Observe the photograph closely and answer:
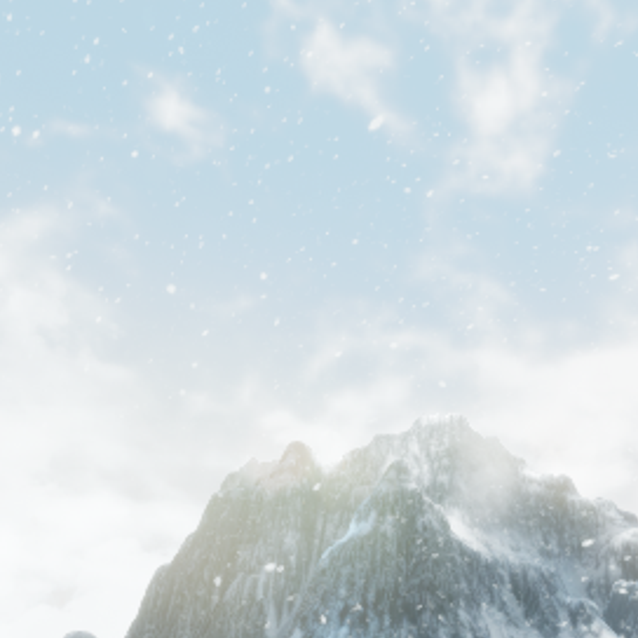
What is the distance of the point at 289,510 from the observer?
46.6 m

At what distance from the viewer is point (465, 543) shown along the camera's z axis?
136 feet

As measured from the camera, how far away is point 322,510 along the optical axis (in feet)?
161

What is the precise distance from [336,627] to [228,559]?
14844 millimetres

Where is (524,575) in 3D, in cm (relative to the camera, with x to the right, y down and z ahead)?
(1113, 1433, 3765)

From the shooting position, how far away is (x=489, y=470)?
50.5m

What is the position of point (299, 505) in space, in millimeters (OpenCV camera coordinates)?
(-1077, 12517, 46961)

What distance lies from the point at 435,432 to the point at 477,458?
11.9 feet

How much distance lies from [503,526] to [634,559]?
8558mm

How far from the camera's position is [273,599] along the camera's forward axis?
41132 millimetres

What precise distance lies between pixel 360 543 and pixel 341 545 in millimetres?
1398

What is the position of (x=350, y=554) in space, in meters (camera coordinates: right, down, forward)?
(1.57, 11.53, 34.04)

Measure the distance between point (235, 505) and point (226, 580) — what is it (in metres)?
6.25

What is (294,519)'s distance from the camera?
4605 centimetres

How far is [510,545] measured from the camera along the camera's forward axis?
4331cm

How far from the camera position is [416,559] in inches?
1315

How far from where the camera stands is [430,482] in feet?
157
